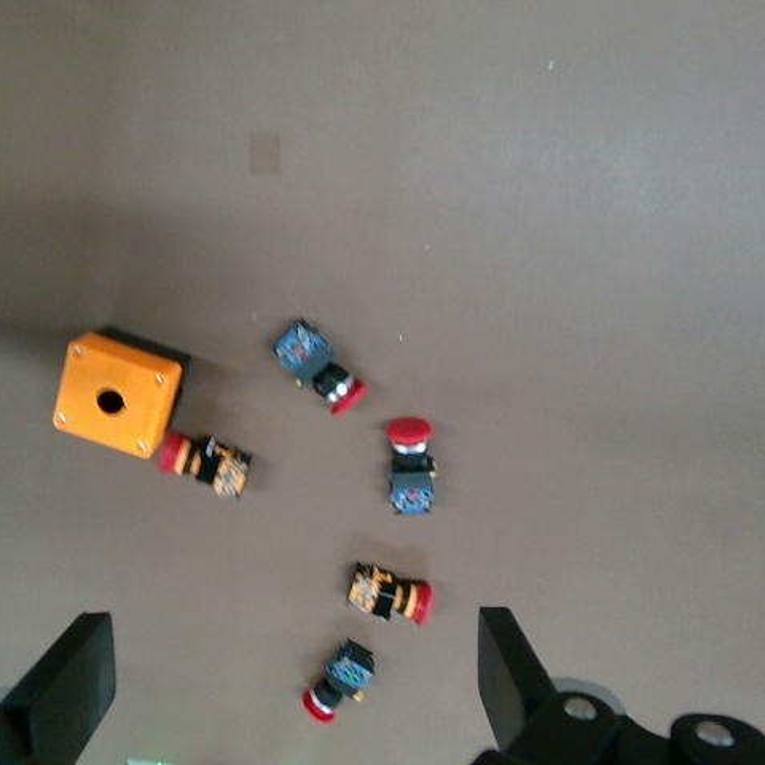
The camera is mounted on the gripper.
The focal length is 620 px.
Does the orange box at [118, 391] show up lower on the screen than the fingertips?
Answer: No
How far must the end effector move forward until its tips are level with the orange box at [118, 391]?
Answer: 303 mm
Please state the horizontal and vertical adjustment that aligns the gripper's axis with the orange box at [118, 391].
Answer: Left 155 mm, then up 34 mm
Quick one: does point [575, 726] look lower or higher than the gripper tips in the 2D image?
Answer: Lower
